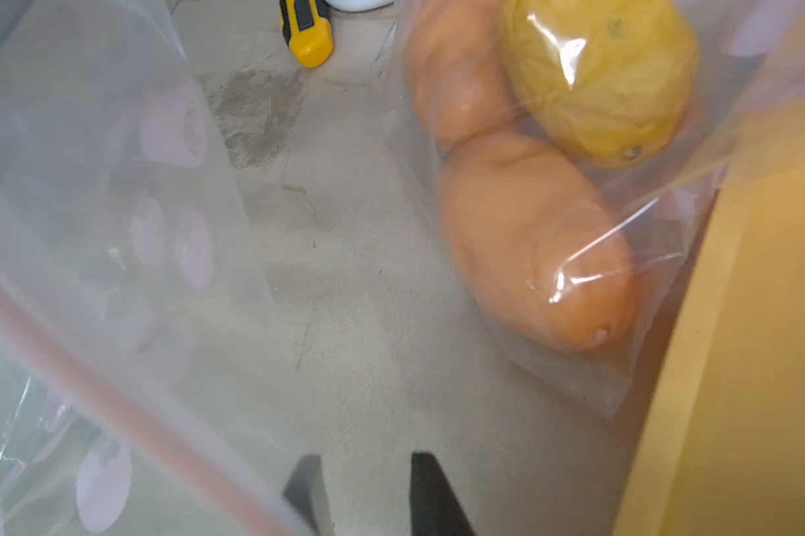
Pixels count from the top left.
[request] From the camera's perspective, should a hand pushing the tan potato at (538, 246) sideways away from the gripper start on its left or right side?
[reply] Left.
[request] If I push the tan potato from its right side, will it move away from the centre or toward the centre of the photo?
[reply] Toward the centre.
